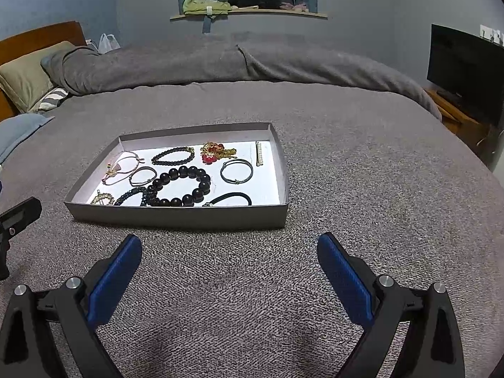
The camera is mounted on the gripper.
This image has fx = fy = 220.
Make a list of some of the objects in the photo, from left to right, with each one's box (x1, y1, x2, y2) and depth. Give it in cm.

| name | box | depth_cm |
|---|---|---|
| gray blanket | [43, 33, 441, 120] | 84.7 |
| gray shallow box | [65, 122, 289, 230] | 36.0 |
| gold hair clip | [91, 190, 114, 206] | 28.9 |
| white plastic bag | [98, 34, 120, 54] | 161.2 |
| black bead bracelet | [114, 186, 149, 206] | 30.0 |
| black bead bracelet | [146, 166, 211, 207] | 27.1 |
| red gold jewelry | [201, 142, 236, 165] | 35.3 |

